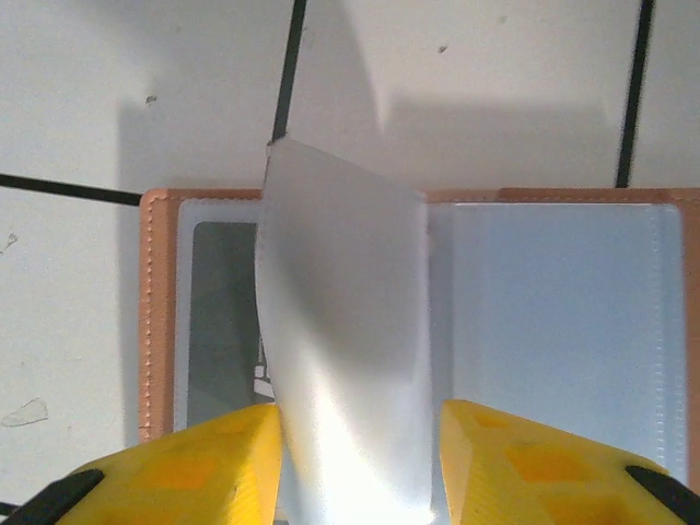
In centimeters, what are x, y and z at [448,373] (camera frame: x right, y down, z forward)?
(2.6, 2.8, 11.5)

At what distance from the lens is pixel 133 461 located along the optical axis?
0.067m

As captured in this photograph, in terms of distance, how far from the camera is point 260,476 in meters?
0.077

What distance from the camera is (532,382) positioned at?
11.4 centimetres

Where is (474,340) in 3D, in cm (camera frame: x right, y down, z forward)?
(3.3, 2.0, 11.5)

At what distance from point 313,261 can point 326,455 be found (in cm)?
4.9

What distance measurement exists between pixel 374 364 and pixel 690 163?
10.4 centimetres

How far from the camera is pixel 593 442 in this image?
70 millimetres

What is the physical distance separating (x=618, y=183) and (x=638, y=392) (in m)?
0.057

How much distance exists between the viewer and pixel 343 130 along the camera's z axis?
0.127 m

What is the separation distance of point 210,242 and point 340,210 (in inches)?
1.52

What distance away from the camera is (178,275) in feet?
0.403

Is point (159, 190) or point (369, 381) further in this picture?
point (159, 190)

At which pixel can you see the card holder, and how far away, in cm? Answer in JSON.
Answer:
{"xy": [558, 317], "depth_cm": 11.4}

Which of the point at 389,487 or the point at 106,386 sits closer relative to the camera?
the point at 389,487

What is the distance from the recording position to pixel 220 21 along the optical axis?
0.131m

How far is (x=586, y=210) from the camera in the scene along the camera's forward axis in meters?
0.117
